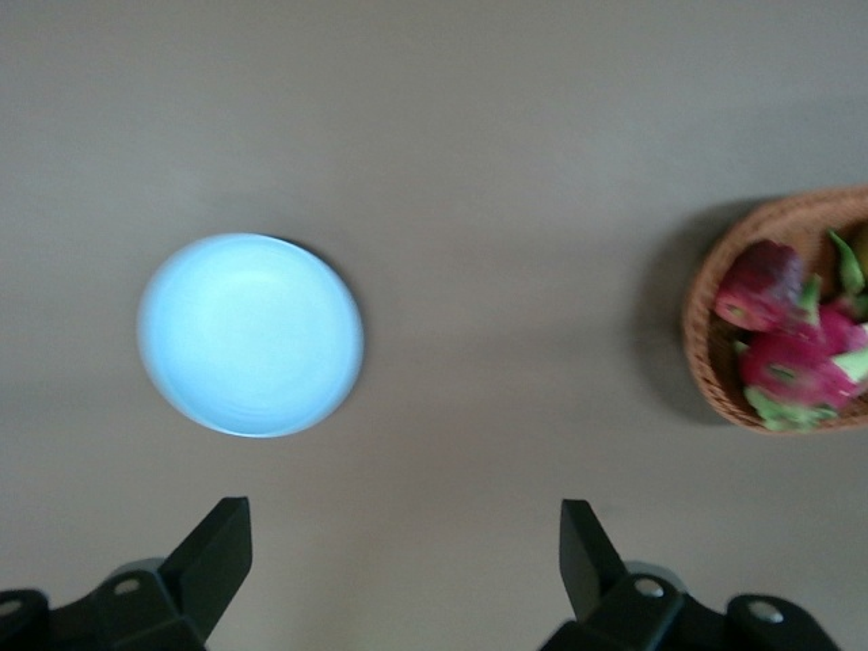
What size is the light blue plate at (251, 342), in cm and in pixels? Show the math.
Actual span ≈ 20.9 cm
Edge pixels: (139, 334), (362, 334)
Apparent span = 362 − 139 = 223 px
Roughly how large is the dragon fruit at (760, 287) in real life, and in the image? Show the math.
Actual span ≈ 8.3 cm
Edge pixels: (740, 327), (782, 244)
Apparent span = √((782 − 740)² + (327 − 244)²) = 93 px
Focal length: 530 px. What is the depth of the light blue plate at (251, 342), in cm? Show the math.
Distance = focal length × actual span ÷ apparent span = 530 × 20.9 ÷ 223 = 49.7 cm
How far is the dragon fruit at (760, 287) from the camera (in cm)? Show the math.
Distance = focal length × actual span ÷ apparent span = 530 × 8.3 ÷ 93 = 47.3 cm
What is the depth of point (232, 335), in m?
0.512
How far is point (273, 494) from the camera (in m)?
0.562
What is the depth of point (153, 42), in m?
0.460
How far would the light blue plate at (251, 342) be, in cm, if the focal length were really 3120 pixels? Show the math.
Distance = focal length × actual span ÷ apparent span = 3120 × 20.9 ÷ 223 = 292.4 cm
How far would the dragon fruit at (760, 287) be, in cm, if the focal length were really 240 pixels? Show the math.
Distance = focal length × actual span ÷ apparent span = 240 × 8.3 ÷ 93 = 21.4 cm
